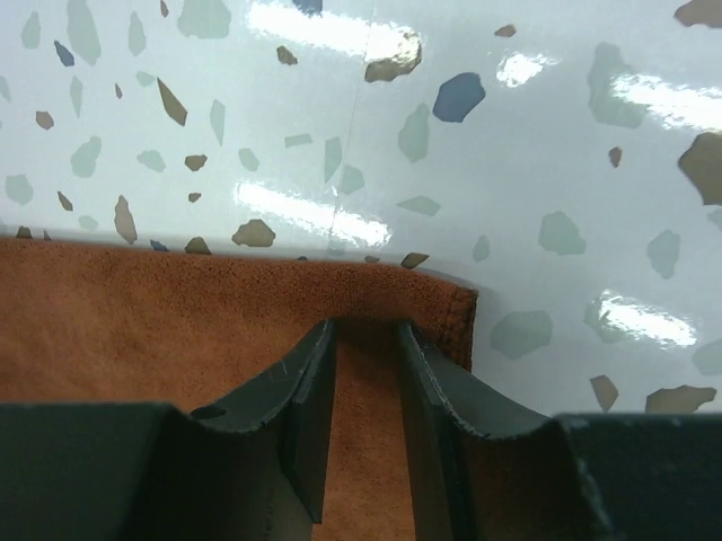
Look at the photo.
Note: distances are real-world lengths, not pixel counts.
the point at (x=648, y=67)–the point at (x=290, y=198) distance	0.11 metres
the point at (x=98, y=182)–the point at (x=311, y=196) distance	0.10 metres
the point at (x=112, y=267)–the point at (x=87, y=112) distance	0.06 metres
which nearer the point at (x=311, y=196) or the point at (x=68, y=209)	The point at (x=311, y=196)
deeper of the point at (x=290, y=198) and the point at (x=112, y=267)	The point at (x=112, y=267)
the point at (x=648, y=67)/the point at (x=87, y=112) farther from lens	The point at (x=87, y=112)
